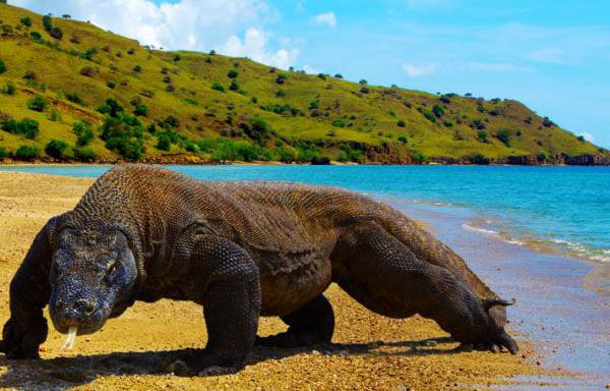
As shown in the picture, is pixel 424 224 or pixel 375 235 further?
pixel 424 224

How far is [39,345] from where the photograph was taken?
796cm

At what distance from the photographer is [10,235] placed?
17.8 m

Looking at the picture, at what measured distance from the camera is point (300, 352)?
30.8 feet

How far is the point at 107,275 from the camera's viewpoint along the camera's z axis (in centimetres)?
649

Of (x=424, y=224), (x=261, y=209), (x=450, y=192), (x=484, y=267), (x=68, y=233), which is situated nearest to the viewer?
(x=68, y=233)

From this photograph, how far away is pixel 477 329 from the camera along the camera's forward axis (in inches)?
387

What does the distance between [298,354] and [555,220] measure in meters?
32.9

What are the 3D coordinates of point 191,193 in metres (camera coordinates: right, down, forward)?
(-1.14, -0.02, 7.89)

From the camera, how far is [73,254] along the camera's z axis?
6543 mm

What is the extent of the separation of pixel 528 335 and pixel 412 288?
9.38 ft

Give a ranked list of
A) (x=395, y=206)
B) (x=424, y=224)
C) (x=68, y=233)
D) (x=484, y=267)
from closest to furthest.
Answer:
1. (x=68, y=233)
2. (x=484, y=267)
3. (x=424, y=224)
4. (x=395, y=206)

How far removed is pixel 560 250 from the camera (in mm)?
24375

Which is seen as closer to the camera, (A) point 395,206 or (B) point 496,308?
(B) point 496,308

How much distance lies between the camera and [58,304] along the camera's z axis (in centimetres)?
613

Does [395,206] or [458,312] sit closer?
[458,312]

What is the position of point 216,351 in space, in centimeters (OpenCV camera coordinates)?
(-88, 155, 775)

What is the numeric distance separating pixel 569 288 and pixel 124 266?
470 inches

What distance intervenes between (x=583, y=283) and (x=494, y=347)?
8009mm

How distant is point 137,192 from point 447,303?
416 centimetres

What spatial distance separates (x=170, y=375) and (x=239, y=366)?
2.34 ft

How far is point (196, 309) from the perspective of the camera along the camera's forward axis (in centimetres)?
1229

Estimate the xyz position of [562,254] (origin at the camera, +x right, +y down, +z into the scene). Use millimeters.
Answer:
(7730, 1753, 23469)
